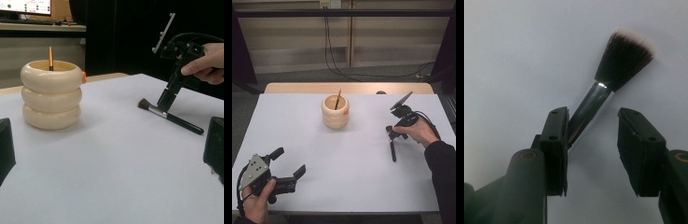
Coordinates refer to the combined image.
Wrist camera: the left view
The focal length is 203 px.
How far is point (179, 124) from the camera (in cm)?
39.6
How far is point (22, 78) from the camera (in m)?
0.32
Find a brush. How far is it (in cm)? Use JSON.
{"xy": [172, 118], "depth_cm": 40.8}
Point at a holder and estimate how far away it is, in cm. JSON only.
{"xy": [51, 96], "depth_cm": 31.1}
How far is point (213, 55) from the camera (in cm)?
34.9
